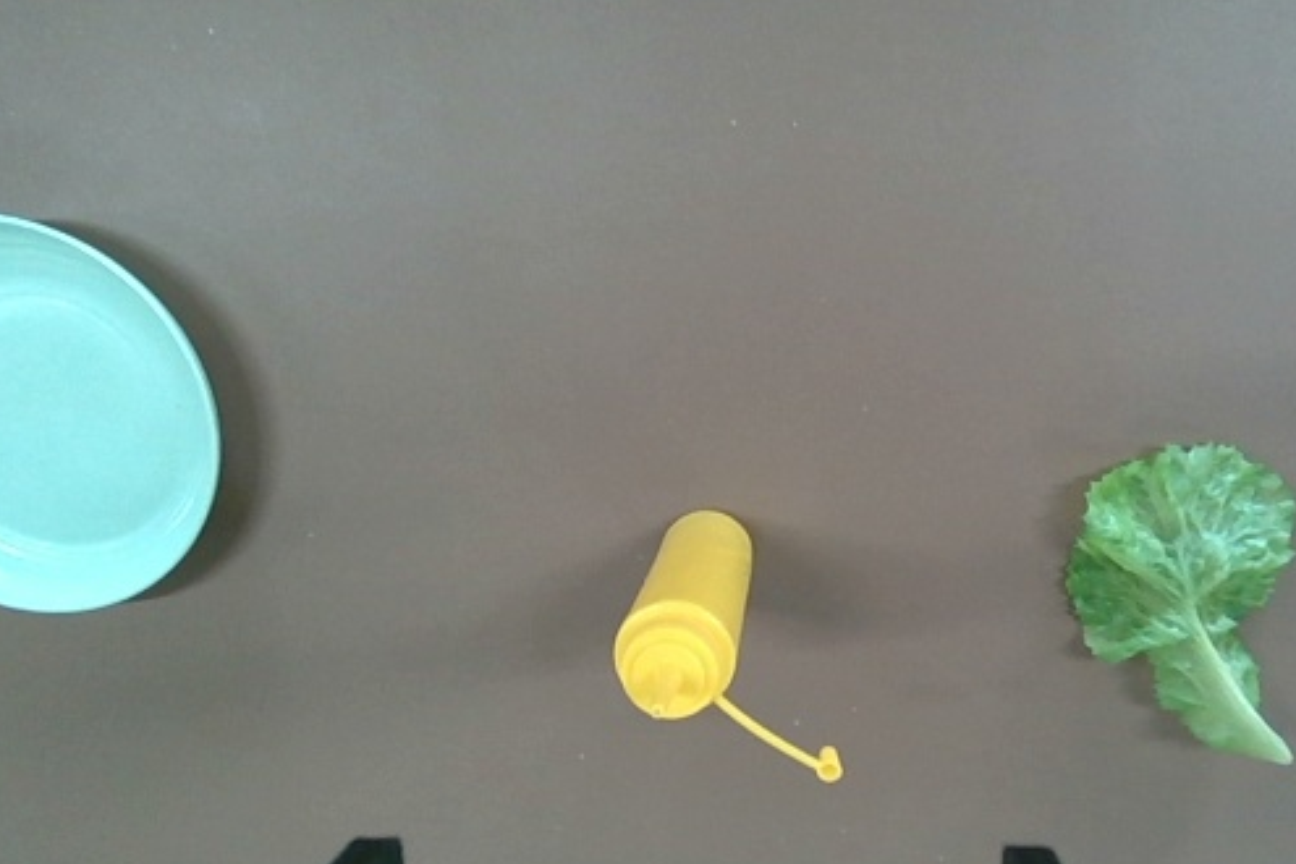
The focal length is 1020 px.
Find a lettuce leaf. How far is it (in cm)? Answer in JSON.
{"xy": [1182, 548], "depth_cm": 50.3}
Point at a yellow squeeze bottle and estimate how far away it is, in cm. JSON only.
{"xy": [676, 640], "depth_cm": 38.2}
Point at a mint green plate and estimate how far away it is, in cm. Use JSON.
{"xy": [77, 428], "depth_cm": 51.3}
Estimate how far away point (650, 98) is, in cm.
46.8
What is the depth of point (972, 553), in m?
0.526
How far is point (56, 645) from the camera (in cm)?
55.3
